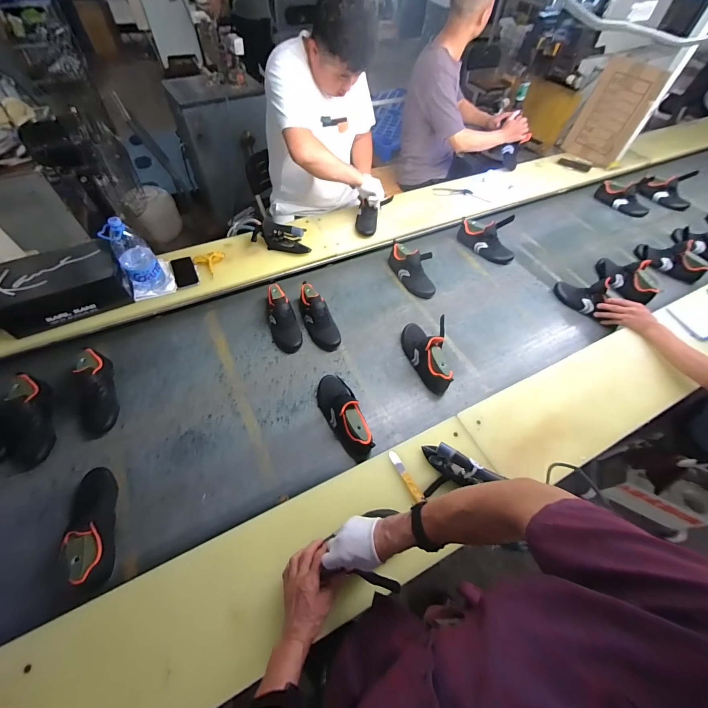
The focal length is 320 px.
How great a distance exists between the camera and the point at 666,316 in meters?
1.223

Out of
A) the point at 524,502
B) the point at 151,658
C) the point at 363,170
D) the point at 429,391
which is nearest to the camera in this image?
the point at 524,502

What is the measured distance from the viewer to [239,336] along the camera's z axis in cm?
109.0

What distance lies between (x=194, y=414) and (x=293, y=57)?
1203 mm

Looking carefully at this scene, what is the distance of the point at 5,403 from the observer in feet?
2.733

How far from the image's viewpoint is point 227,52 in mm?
1775

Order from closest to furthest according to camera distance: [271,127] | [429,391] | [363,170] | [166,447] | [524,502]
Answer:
[524,502] → [166,447] → [429,391] → [271,127] → [363,170]

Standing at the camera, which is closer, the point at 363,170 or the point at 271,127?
the point at 271,127

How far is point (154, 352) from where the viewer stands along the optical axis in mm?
1023

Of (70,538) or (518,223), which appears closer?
(70,538)

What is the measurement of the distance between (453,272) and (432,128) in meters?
0.754

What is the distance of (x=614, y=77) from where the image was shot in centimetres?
165.3

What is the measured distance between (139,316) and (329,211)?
88.2 cm

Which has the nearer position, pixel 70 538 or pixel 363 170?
pixel 70 538

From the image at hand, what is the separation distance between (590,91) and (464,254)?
1398 millimetres

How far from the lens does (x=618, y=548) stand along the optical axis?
262mm

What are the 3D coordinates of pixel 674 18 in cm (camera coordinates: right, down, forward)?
(166.8, -174.8, 166.1)

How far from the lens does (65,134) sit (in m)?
1.084

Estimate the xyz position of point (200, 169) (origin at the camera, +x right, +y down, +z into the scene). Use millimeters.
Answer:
(-928, -1115, 1931)

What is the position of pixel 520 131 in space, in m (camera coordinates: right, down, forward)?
(0.799, -1.067, 1.534)

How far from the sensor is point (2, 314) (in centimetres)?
92.2

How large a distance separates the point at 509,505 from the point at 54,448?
108.0 centimetres

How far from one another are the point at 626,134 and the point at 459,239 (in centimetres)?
125.2
